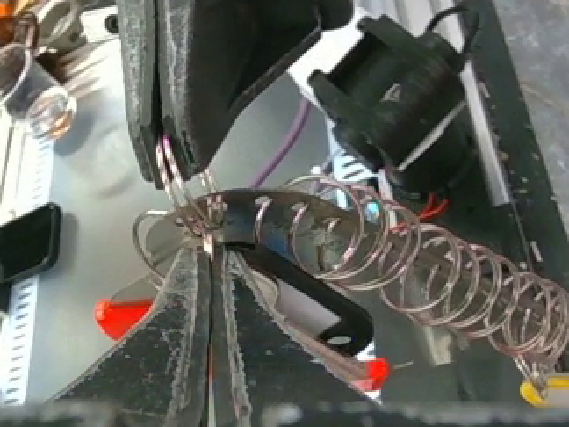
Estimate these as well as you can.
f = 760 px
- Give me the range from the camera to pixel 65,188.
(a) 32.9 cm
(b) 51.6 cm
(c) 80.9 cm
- c
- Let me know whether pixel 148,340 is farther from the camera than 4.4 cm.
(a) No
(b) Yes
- b
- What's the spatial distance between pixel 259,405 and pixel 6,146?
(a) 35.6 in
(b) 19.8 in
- a
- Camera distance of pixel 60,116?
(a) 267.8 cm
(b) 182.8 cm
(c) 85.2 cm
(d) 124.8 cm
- c
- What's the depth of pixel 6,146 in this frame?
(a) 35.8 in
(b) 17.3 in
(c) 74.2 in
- a
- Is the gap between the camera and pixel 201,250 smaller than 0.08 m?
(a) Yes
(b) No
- b
